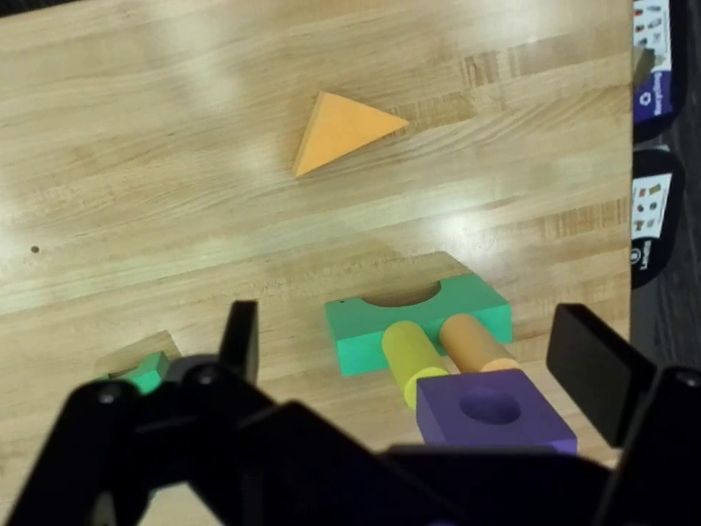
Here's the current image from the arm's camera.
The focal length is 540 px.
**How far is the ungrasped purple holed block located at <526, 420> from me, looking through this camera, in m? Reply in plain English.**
The range from the camera to the ungrasped purple holed block located at <526, 420> is 0.344 metres.

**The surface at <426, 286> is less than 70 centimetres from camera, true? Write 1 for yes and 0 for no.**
1

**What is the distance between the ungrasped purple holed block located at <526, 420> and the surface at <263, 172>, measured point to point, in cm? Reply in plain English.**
The distance of the ungrasped purple holed block located at <526, 420> from the surface at <263, 172> is about 28.8 centimetres.

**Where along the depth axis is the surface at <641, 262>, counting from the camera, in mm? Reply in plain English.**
The surface at <641, 262> is at a depth of 1186 millimetres.

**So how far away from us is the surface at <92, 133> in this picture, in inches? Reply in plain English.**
From the lens, the surface at <92, 133> is about 17.1 inches away.

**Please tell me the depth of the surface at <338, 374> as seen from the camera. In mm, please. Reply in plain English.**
The surface at <338, 374> appears at a camera distance of 556 millimetres.

